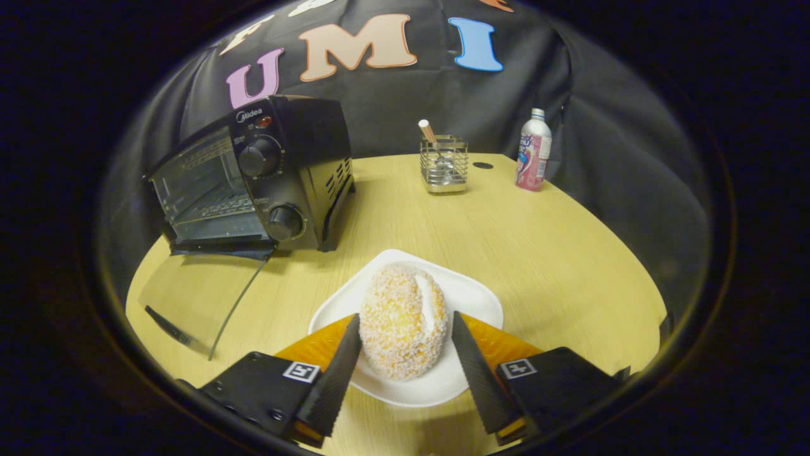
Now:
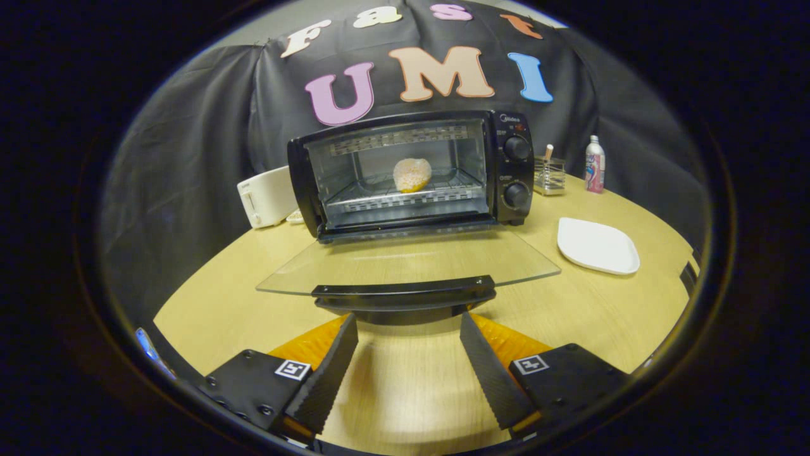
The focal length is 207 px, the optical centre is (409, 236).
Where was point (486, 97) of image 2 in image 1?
[404, 66]
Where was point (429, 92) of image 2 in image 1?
[332, 69]
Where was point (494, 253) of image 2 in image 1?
[260, 293]
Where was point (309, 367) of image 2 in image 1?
on the gripper
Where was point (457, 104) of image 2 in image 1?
[363, 76]
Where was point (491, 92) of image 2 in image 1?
[412, 60]
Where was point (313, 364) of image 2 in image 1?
on the gripper
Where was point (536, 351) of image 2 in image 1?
on the gripper
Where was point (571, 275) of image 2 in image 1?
hidden
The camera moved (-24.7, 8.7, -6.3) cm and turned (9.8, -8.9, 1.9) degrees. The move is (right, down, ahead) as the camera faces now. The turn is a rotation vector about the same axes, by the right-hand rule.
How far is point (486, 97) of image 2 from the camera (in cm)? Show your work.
Match in image 1: (404, 66)
Lens distortion: too large to triangulate
Estimated depth ≈ 55.0 cm
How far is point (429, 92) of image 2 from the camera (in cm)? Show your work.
Match in image 1: (332, 69)
Lens distortion: too large to triangulate
Estimated depth ≈ 56.4 cm
